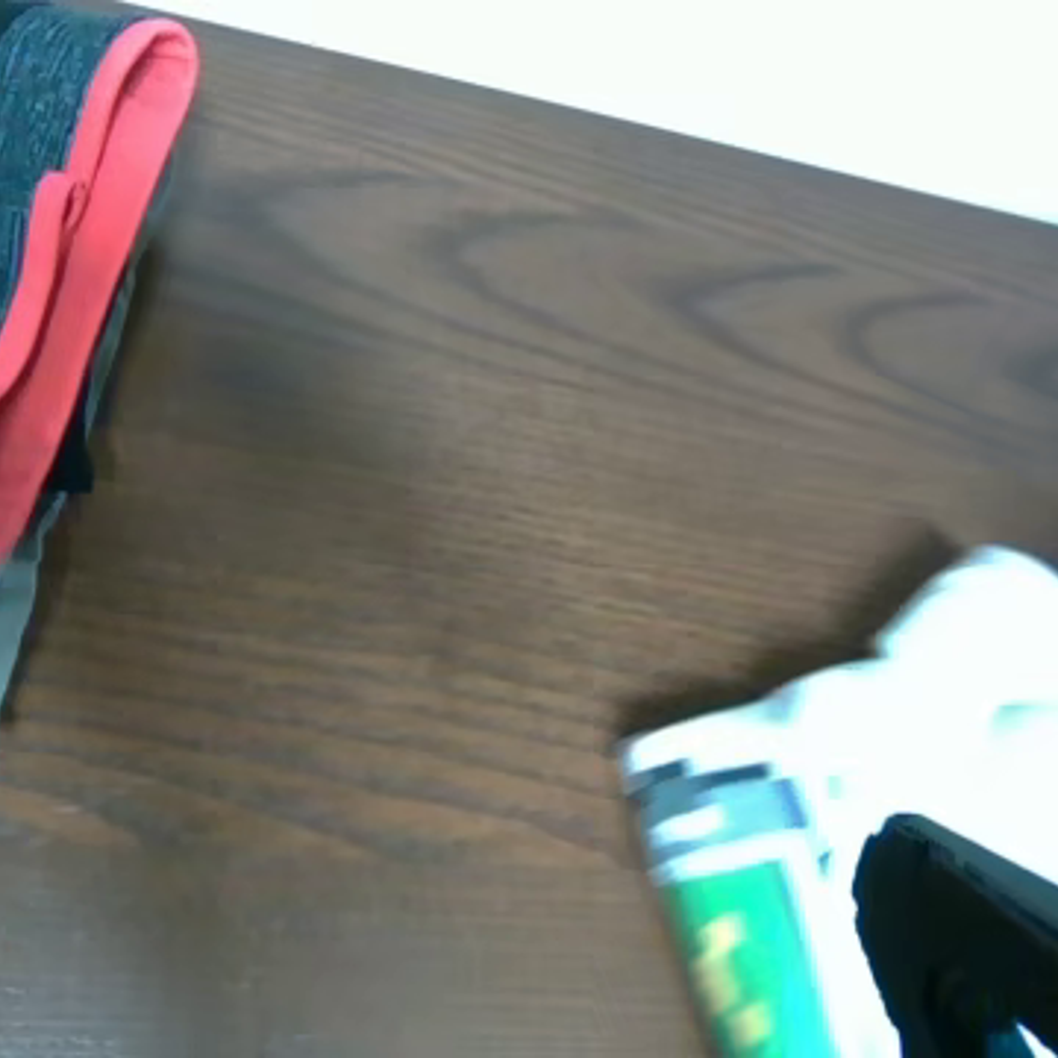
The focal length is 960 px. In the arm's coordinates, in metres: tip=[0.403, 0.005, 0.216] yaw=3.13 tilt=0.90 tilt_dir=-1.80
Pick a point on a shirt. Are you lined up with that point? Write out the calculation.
Shirt: pixel (1021, 677)
Where the gripper would land if it went straight down: (213, 922)
Error right in the image ≈ 0.296 m
Error up in the image ≈ 0.091 m
Image right, in the arm's axes = (cos(yaw), sin(yaw)) = (cos(3.13), sin(3.13)) = (-1.000, 0.012)
Image up, in the arm's axes = (-sin(yaw), cos(yaw)) = (-0.012, -1.000)
Move = error right * image right + error up * image up = 0.296 * (-1.000, 0.012) + 0.091 * (-0.012, -1.000) = (-0.297, -0.087) m
Target = tip + move = (0.403, 0.005) + (-0.297, -0.087) = (0.106, -0.082) m
Distance to move = sqrt((-0.297)^2 + (-0.087)^2) = 0.309 m
Lined up (within 0.02 m)? 0.309 >= 0.02, so no
